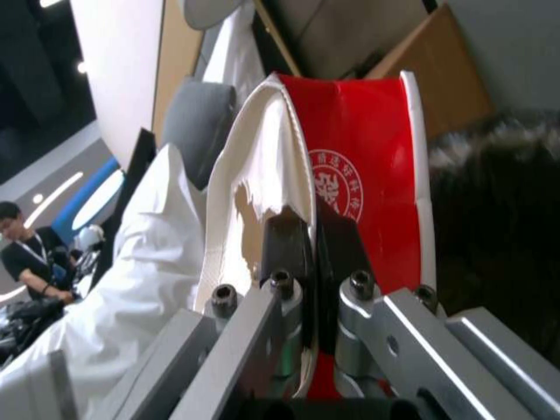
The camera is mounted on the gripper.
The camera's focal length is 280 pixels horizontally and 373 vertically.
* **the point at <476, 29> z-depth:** 534mm.
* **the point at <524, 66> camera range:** 515mm.
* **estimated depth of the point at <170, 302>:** 524mm.
